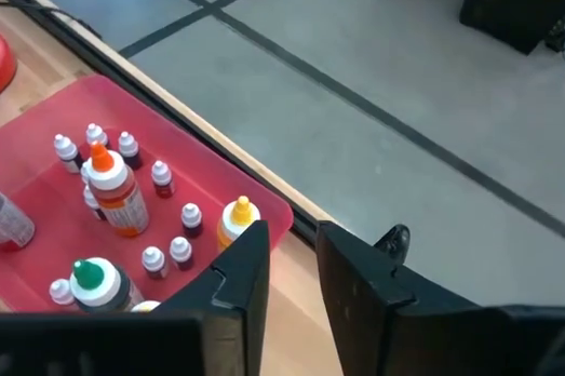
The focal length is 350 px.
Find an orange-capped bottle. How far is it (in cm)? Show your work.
Location: (112, 185)
Opposite edges: (96, 199), (134, 178)
Span in pixels = √((134 − 96)² + (199 − 178)²) = 43 px
Real span ≈ 3.2 cm
Depth = focal length × real span ÷ span in pixels = 350 × 3.2 ÷ 43 = 26.0 cm
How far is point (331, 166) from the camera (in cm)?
148.3
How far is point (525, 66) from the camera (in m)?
2.026
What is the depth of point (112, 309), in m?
0.229
